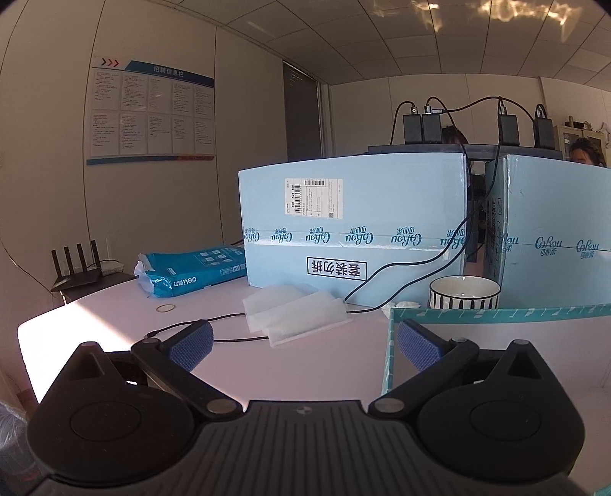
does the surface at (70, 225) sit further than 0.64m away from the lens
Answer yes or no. Yes
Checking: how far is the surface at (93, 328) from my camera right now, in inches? 16.4in
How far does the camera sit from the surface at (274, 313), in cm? 43.0cm
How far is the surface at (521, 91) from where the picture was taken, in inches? 94.3in
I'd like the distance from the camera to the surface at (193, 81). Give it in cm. 181.8cm
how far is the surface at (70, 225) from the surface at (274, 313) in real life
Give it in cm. 148.9cm
